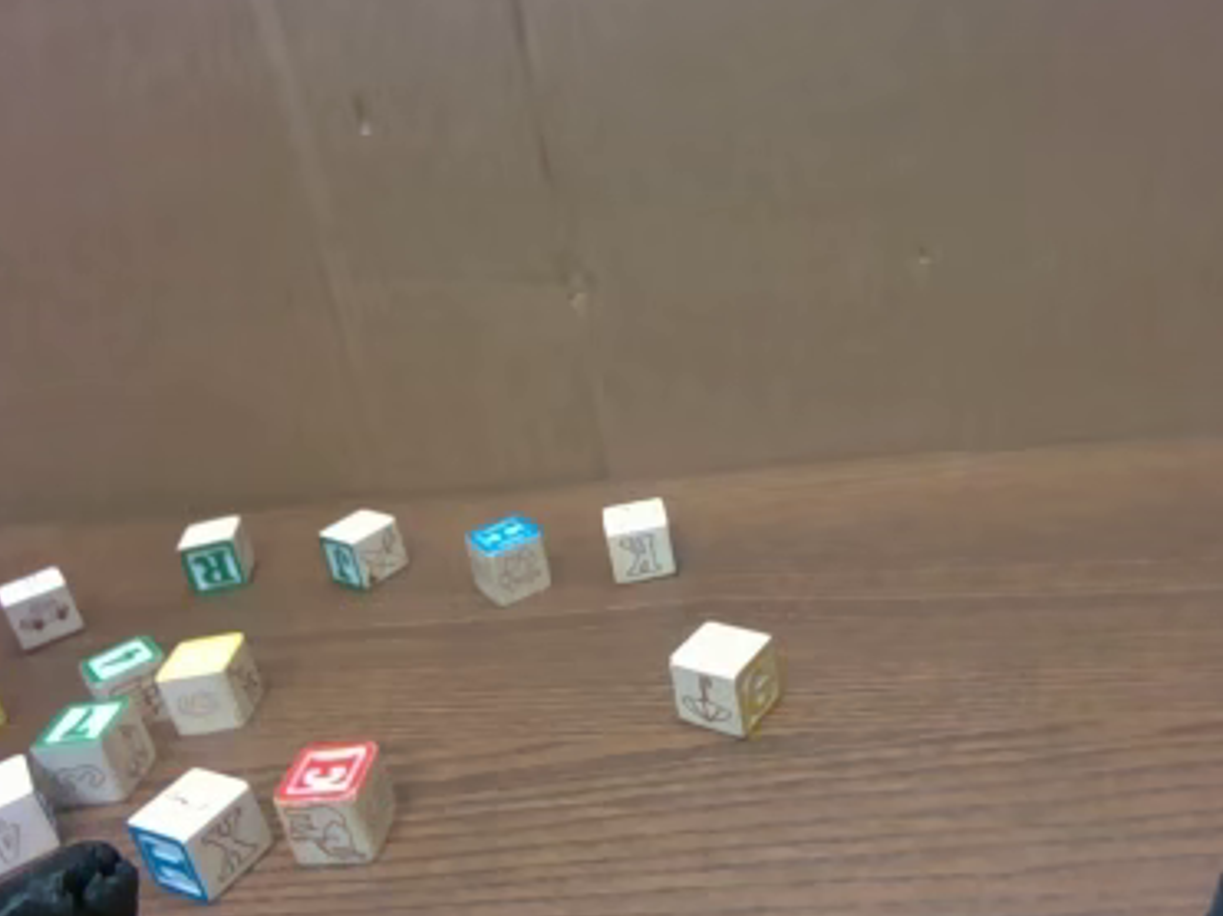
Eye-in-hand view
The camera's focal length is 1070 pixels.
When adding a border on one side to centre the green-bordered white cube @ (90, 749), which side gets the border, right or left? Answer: Left.
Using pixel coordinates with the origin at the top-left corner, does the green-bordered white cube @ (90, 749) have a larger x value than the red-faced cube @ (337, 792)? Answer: No.
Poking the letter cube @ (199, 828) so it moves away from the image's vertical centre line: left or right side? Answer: Right.
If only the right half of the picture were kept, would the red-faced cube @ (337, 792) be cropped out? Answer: Yes.
